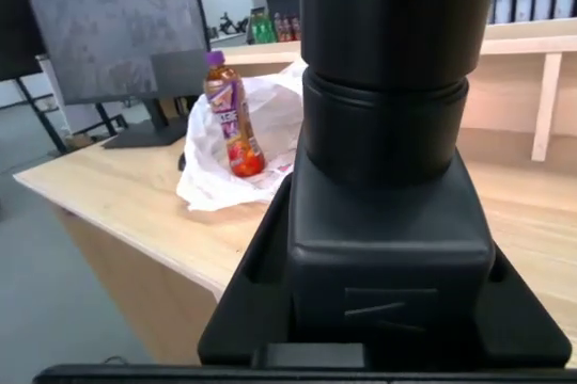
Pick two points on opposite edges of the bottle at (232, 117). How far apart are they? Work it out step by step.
Actual span ≈ 22.6 cm
Endpoints: (213, 51), (249, 175)
Span in the image = √((249 − 213)² + (175 − 51)²) = 129 px
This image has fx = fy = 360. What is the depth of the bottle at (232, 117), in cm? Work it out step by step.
Distance = focal length × actual span ÷ span in the image = 360 × 22.6 ÷ 129 = 63.1 cm
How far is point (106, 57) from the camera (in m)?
0.948
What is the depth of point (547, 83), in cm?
48.9
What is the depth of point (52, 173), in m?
0.946
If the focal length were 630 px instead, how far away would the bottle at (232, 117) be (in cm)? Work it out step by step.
Distance = focal length × actual span ÷ span in the image = 630 × 22.6 ÷ 129 = 110.4 cm
